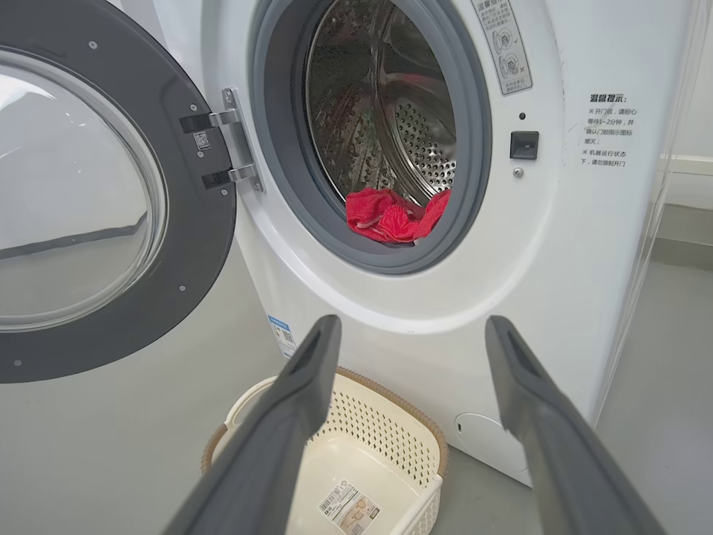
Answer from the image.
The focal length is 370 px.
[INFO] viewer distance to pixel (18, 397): 94.2cm.
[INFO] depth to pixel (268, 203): 62.1cm.
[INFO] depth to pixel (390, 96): 75.2cm.
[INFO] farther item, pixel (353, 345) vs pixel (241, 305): Pixel (241, 305).
